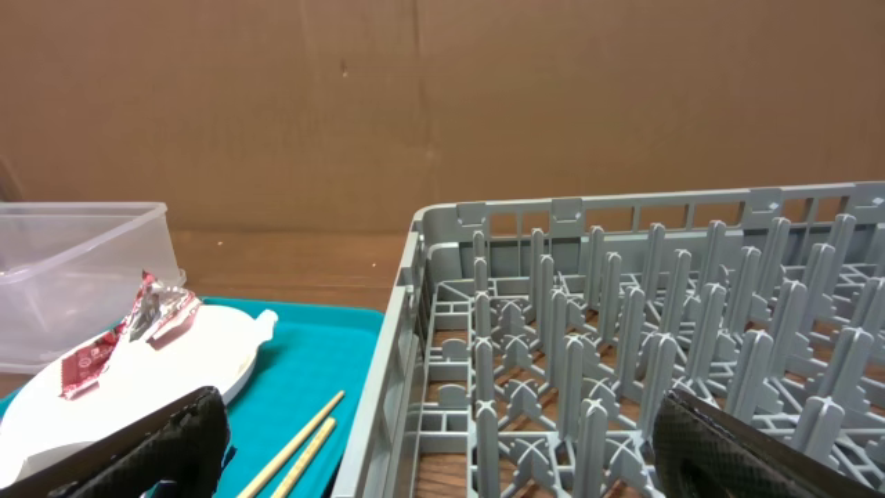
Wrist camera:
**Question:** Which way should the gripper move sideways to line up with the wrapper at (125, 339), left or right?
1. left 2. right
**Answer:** 1

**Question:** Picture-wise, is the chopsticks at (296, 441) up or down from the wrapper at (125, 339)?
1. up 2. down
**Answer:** 2

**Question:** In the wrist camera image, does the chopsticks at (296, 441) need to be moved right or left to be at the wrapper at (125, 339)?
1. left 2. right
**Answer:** 1

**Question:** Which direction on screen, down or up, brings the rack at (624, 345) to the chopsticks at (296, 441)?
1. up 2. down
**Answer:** 2

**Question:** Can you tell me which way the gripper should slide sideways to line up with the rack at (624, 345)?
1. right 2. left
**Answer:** 1

